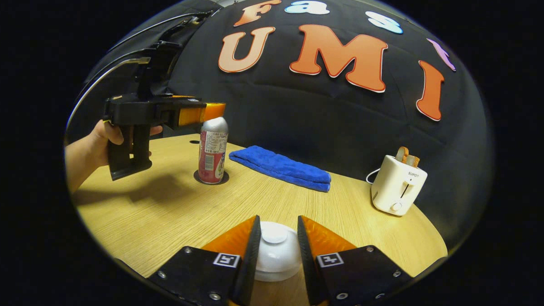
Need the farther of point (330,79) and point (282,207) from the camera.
point (330,79)
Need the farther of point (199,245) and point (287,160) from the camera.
point (287,160)
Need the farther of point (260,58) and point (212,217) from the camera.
point (260,58)
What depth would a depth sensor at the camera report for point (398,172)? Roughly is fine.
26 cm
